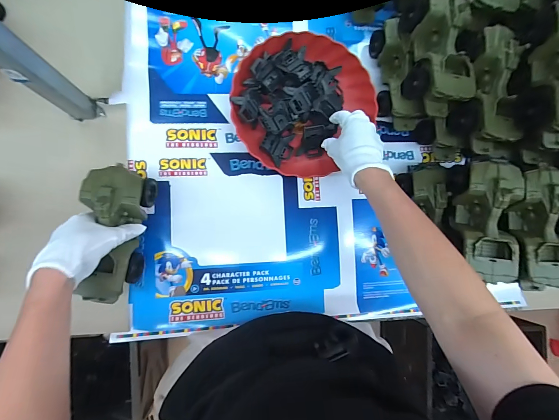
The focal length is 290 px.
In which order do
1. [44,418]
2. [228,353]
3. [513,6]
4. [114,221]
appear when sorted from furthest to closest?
[513,6], [114,221], [228,353], [44,418]

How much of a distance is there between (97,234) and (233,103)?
0.904ft

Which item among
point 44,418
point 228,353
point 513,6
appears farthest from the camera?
point 513,6

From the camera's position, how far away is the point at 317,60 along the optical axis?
0.525 m

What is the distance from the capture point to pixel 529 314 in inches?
52.74

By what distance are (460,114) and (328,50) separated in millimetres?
245

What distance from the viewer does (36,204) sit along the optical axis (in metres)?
0.490

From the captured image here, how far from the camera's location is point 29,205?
48.7cm

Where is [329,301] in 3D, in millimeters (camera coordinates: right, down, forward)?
(89, 162, 522)

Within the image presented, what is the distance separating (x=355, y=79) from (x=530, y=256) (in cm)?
38.8

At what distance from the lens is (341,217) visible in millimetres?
529

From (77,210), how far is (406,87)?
587 mm

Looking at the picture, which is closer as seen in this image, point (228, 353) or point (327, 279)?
point (228, 353)

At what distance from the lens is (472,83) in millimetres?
435

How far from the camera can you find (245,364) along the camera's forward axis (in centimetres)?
31.6

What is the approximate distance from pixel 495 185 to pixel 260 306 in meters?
0.402

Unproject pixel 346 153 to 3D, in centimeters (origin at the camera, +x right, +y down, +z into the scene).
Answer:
(9.6, -8.0, 41.7)

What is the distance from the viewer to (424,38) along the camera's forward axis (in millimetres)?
461

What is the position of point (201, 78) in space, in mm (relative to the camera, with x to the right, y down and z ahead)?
(-137, -231, 519)

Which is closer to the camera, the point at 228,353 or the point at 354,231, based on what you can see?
the point at 228,353

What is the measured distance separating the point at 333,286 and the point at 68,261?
0.393m

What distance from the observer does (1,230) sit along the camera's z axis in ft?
1.572
